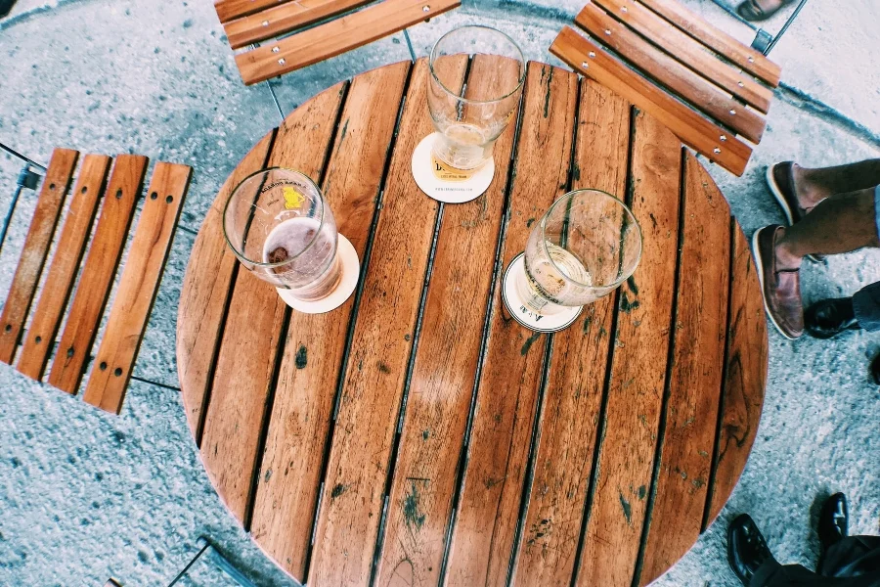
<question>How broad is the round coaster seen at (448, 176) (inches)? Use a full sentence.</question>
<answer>For the round coaster seen at (448, 176), the width is 3.8 in.</answer>
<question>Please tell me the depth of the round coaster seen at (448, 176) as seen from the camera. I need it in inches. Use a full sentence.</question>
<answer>The camera sees the round coaster seen at (448, 176) at a depth of 28.8 in.</answer>
